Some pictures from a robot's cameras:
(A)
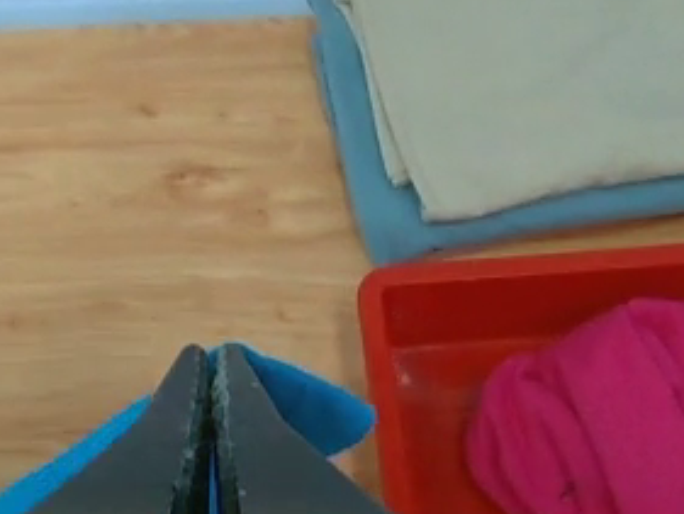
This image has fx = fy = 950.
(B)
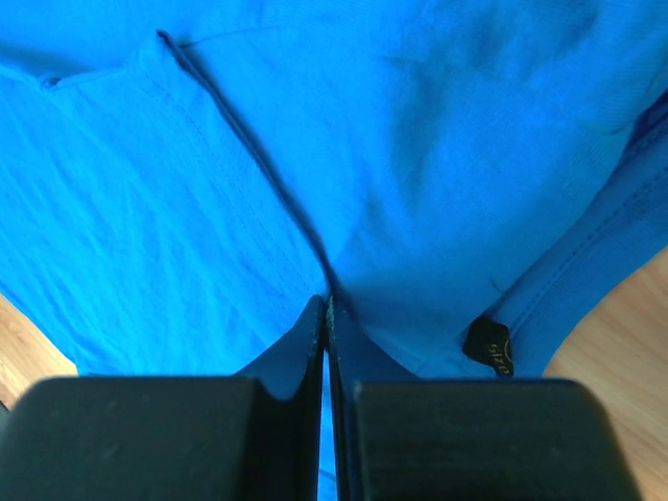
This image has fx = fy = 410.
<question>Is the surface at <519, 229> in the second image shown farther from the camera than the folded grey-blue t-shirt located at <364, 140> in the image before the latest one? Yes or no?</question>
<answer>no</answer>
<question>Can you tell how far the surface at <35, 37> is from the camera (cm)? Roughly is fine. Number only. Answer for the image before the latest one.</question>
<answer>73</answer>
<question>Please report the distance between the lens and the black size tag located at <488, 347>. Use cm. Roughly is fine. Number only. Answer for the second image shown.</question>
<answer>12</answer>
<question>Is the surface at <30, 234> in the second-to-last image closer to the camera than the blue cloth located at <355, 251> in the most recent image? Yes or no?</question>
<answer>no</answer>
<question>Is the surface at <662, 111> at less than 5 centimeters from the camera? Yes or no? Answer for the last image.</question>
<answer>no</answer>
